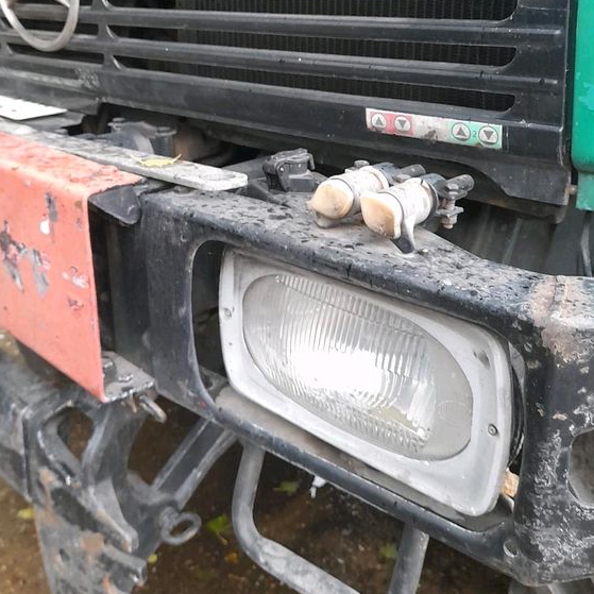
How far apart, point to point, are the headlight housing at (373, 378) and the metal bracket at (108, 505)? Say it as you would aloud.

thirty-six centimetres

